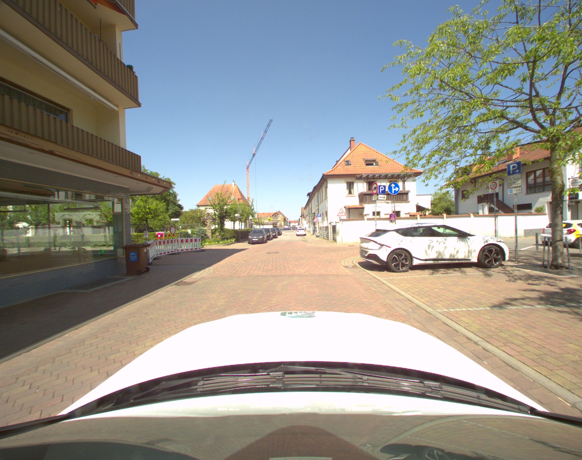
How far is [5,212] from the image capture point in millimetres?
8727

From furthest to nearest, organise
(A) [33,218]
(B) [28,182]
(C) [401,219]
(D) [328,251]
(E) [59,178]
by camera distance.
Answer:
(A) [33,218], (C) [401,219], (D) [328,251], (E) [59,178], (B) [28,182]

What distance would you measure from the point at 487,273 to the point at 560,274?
5.09 feet

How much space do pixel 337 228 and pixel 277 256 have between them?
8.61 m

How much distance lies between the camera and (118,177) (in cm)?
638

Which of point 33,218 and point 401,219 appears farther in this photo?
point 33,218

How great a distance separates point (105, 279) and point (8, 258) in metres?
3.97

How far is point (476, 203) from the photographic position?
27915mm

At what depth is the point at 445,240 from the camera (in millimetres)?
7040

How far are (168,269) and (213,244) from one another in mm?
10625

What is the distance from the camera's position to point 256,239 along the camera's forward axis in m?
21.5

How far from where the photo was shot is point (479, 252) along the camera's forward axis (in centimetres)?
697

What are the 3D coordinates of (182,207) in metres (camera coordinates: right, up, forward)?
(-39.75, 7.47, 76.89)

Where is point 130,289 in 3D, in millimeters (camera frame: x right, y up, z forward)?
(-4390, -1594, 5795)

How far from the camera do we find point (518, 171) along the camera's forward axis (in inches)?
296

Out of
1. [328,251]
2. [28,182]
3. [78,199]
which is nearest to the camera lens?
[28,182]

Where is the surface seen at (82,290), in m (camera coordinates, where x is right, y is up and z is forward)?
(-5.61, -1.61, 5.76)

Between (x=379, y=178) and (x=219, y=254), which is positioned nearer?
(x=219, y=254)

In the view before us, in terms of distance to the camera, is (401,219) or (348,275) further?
(401,219)

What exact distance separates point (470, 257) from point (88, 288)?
11309 mm

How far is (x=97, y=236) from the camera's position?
19.5m

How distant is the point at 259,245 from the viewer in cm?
2027

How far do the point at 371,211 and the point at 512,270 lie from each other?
15131 millimetres
